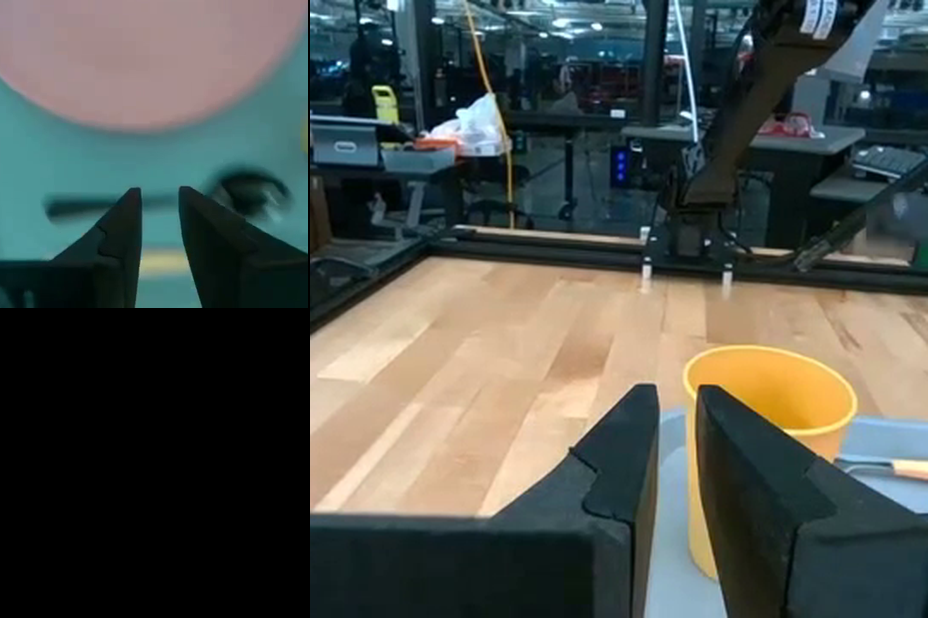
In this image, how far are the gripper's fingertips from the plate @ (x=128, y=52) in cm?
12.6 cm.
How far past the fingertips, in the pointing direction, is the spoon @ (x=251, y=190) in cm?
8.2 cm.
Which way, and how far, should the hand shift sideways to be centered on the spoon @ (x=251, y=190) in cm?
Right: 7.3 cm.
